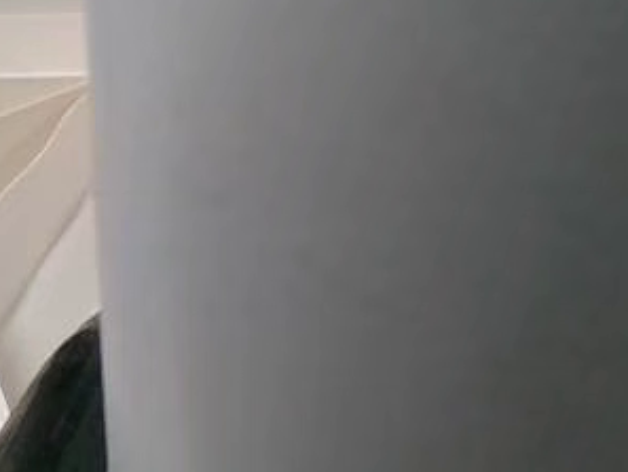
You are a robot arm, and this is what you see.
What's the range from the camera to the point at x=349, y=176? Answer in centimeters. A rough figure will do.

5

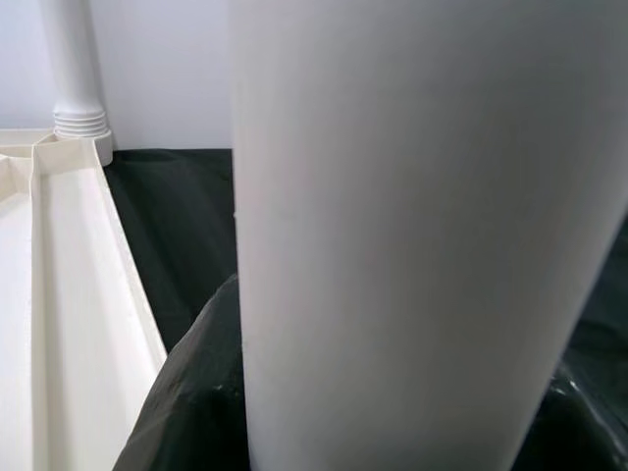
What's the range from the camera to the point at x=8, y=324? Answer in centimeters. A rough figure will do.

22

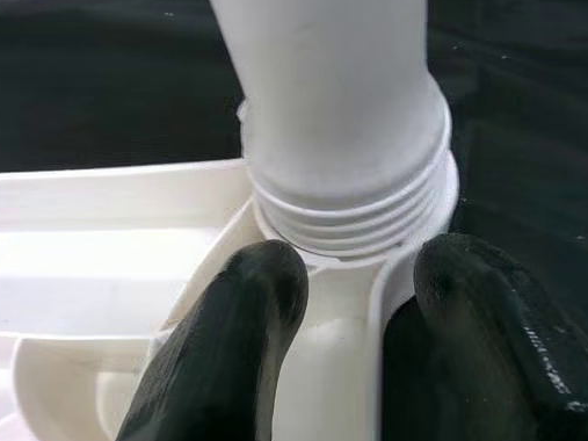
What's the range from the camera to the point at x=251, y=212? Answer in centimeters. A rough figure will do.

13

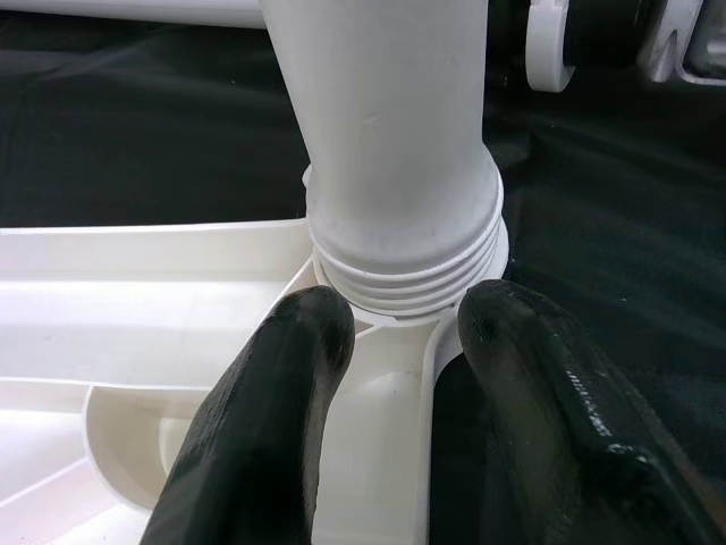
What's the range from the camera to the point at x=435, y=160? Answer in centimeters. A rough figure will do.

9

